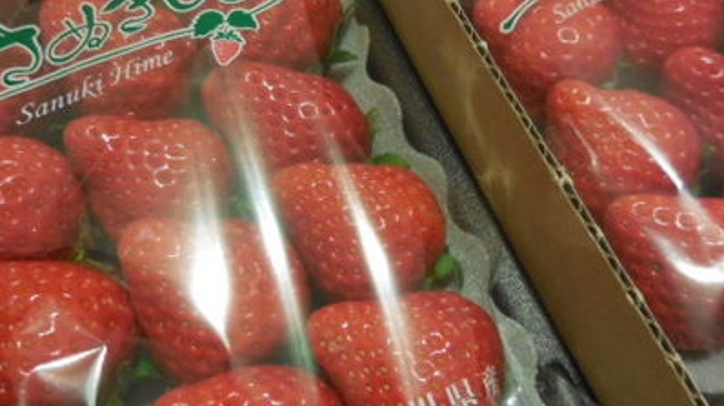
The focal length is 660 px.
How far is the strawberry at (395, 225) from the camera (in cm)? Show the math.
Opposite edges: (282, 219), (446, 220)
Real span ≈ 3.6 cm
Apparent span = √((446 - 282)² + (220 - 219)²) = 164 px
Depth = focal length · real span / apparent span = 660 · 3.6 / 164 = 14.5 cm
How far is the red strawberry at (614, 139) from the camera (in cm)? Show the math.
Opposite edges: (549, 143), (701, 143)
Real span ≈ 3.8 cm
Apparent span = 701 - 549 = 152 px
Depth = focal length · real span / apparent span = 660 · 3.8 / 152 = 16.5 cm
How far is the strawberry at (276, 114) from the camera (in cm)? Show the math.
Opposite edges: (201, 100), (372, 138)
Real span ≈ 4.7 cm
Apparent span = √((372 - 201)² + (138 - 100)²) = 175 px
Depth = focal length · real span / apparent span = 660 · 4.7 / 175 = 17.7 cm
